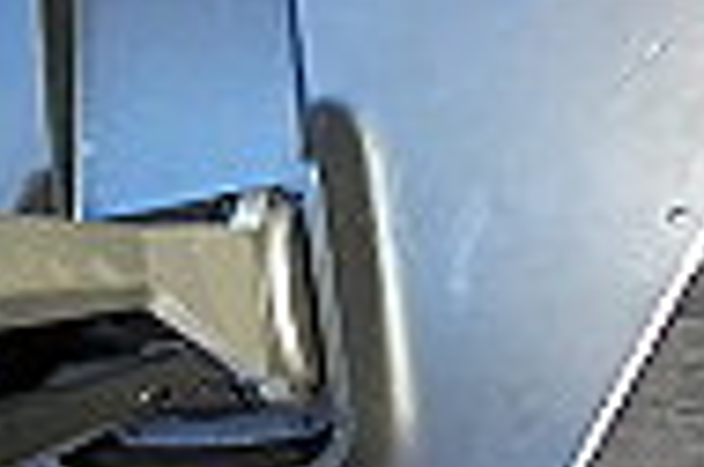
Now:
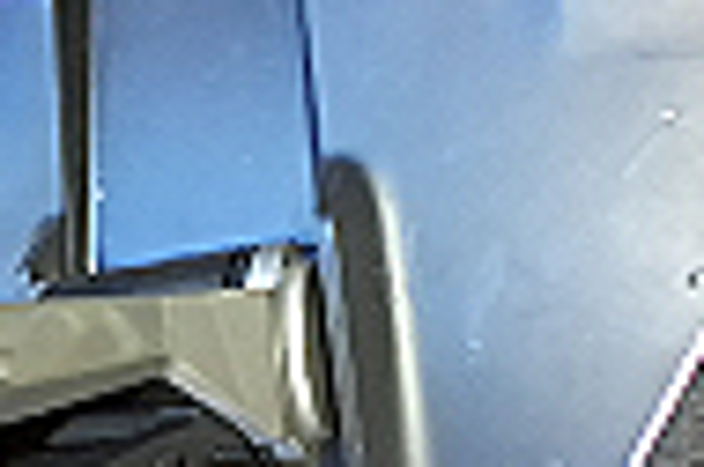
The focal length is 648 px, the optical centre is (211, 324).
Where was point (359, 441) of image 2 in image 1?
[344, 381]
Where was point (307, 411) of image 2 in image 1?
[292, 352]
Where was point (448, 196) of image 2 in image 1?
[433, 138]
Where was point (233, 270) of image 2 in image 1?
[218, 212]
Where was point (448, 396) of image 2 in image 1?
[433, 338]
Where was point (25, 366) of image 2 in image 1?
[3, 279]
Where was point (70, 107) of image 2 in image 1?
[55, 60]
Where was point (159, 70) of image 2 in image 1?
[144, 21]
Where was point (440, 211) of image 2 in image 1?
[425, 153]
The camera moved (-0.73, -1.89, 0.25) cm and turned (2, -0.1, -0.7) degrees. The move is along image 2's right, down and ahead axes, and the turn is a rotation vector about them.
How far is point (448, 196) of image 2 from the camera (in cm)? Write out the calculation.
Same point in image 1: (433, 138)
Lens distortion: small
With the camera's turn undone = (433, 138) rotated by (-2, 0.1, 0.7) degrees = (434, 165)
Parallax in y = 165 - 196 = -31 px
Pixels from centre = 165 - 324 = -159 px
Depth = (focal length · move down - pixels from centre · move ahead) / parallax = (648 · (-1.89) - (-159) · 0.25) / (-31) = (-1224.72 - (-39.75)) / (-31) = -1184.97 / (-31) = 38.2 cm
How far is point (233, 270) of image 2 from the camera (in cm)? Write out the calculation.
Same point in image 1: (218, 212)
Lens distortion: small
With the camera's turn undone = (218, 212) rotated by (-2, 0.1, 0.7) degrees = (220, 235)
Parallax in y = 235 - 270 = -35 px
Pixels from centre = 235 - 324 = -89 px
Depth = (focal length · move down - pixels from centre · move ahead) / parallax = (648 · (-1.89) - (-89) · 0.25) / (-35) = (-1224.72 - (-22.25)) / (-35) = -1202.47 / (-35) = 34.4 cm
